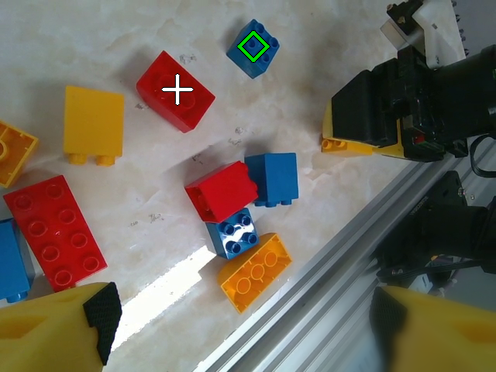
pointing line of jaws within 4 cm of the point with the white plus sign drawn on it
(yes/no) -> No.
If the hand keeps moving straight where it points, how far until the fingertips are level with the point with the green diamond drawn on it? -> 19.9 cm.
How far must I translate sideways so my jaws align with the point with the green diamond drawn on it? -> 0.6 cm to the right.
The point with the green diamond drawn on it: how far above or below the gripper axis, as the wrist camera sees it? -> 6.7 cm up.
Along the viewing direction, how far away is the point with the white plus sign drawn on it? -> 21.3 cm.
